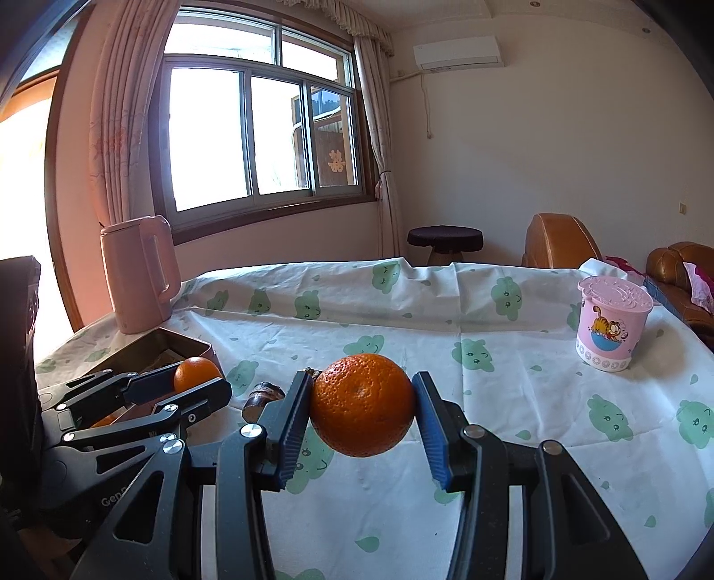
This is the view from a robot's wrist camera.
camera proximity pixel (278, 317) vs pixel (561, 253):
pixel (278, 317)
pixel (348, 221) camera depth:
2065mm
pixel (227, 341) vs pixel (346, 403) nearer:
pixel (346, 403)
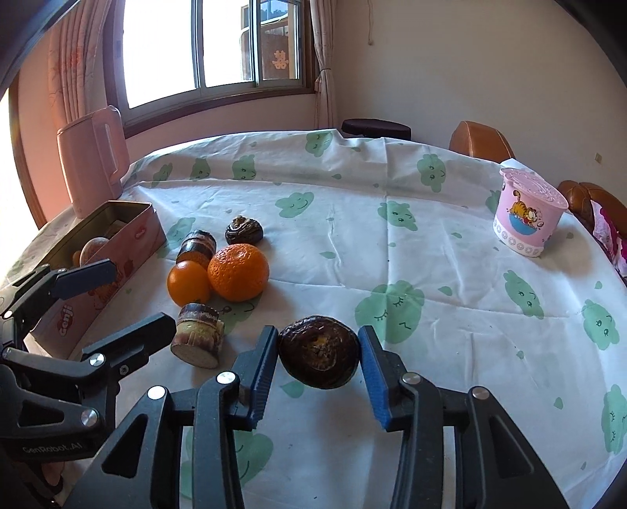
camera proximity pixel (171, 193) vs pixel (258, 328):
pixel (258, 328)
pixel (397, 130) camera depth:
1595mm
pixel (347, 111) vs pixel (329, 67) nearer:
pixel (329, 67)
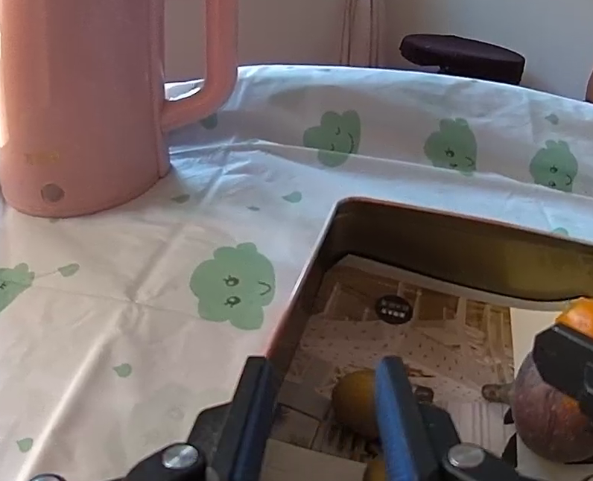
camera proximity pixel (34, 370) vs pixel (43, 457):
pixel (43, 457)
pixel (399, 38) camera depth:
2327mm
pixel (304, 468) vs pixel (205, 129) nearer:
pixel (304, 468)
